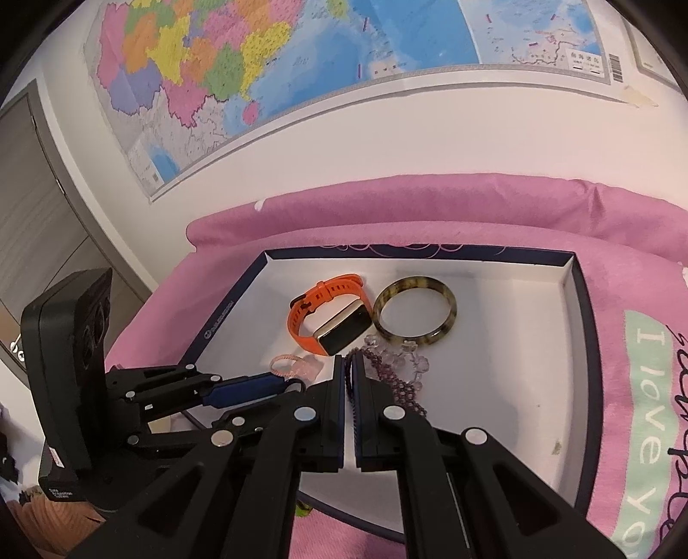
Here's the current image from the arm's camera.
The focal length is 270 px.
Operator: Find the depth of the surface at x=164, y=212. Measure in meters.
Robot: Its depth is about 0.559 m.
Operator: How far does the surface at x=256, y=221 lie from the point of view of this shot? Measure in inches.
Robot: The camera is 15.2 in from the surface at x=256, y=221.
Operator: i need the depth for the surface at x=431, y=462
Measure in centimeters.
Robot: 5.5 cm from the camera.
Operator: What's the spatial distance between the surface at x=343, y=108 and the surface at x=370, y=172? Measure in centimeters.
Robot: It comes to 8.3 cm.
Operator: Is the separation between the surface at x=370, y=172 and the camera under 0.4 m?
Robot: Yep.
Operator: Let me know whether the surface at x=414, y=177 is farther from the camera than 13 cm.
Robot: Yep.
